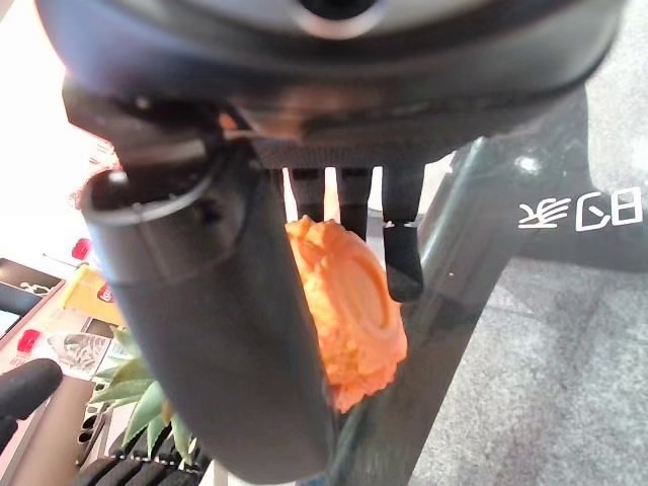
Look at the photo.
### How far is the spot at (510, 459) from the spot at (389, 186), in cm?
45 cm

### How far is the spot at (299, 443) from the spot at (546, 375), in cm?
43 cm

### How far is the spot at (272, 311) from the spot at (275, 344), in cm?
1 cm

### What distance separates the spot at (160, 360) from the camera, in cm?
7 cm

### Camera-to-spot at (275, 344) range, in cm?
7 cm

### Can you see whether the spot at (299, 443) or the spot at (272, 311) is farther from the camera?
The spot at (299, 443)

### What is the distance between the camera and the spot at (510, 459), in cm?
38 cm

